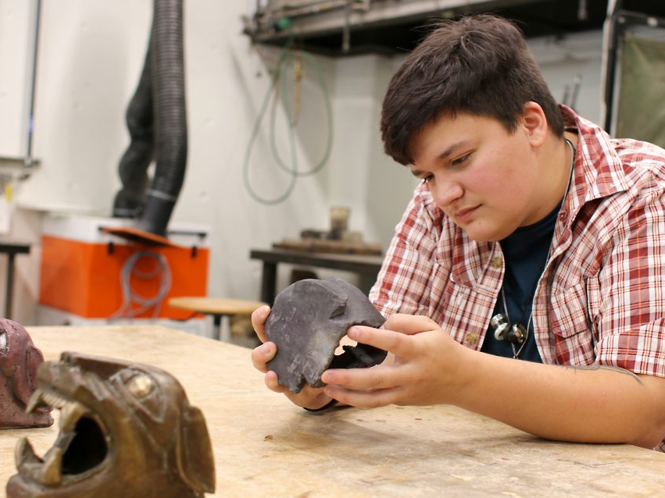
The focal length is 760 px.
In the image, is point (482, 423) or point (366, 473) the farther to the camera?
point (482, 423)

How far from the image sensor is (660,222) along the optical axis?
1.30 m

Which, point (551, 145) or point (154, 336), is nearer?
point (551, 145)

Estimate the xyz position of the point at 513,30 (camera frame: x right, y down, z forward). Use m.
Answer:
(0.35, -0.42, 1.47)

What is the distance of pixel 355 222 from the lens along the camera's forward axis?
233 inches

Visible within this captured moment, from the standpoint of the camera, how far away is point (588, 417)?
119 centimetres

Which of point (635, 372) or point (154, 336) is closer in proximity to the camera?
point (635, 372)

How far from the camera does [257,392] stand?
1.45 meters

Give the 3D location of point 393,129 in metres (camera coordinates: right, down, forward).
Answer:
(0.11, -0.21, 1.35)

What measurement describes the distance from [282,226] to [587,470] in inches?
189

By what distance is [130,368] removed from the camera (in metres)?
0.82

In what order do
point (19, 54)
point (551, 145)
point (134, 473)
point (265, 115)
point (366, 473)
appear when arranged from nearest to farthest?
point (134, 473) < point (366, 473) < point (551, 145) < point (19, 54) < point (265, 115)

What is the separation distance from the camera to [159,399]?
80 centimetres

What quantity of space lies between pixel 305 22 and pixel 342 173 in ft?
4.06

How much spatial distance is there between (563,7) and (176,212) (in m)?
2.76

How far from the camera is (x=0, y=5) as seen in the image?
440cm

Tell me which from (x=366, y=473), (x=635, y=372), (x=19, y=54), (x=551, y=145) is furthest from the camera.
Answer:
(x=19, y=54)

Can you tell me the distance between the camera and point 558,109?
1.52 m

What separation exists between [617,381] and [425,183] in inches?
23.1

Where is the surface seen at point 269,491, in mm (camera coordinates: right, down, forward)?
(-75, 287, 897)

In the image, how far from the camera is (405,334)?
1.08 meters

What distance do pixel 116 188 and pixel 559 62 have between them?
9.70ft

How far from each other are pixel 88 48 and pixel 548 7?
2801 millimetres
